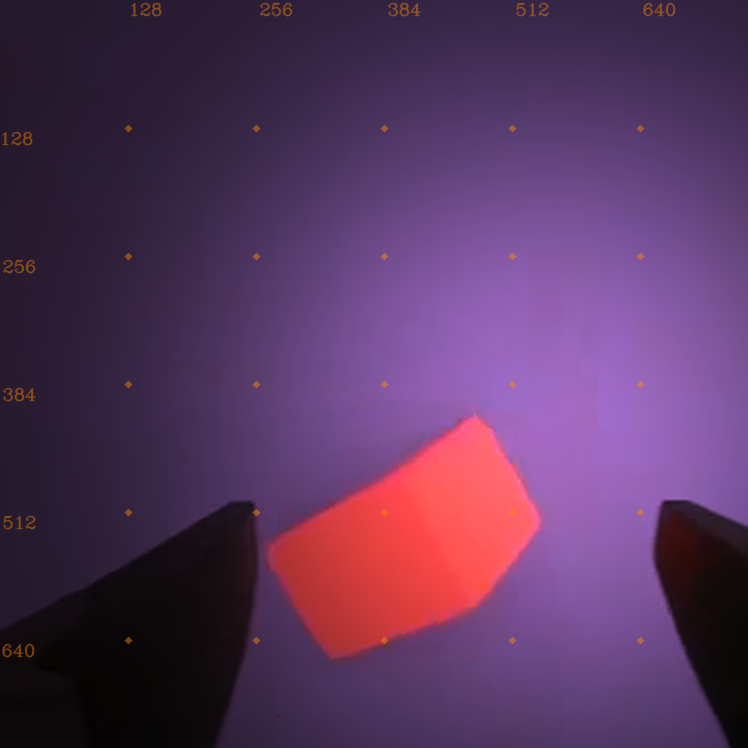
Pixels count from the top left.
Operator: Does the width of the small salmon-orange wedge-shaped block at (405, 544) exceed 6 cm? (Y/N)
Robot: N.
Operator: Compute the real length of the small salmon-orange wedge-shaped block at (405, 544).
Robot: Approx. 6 cm.
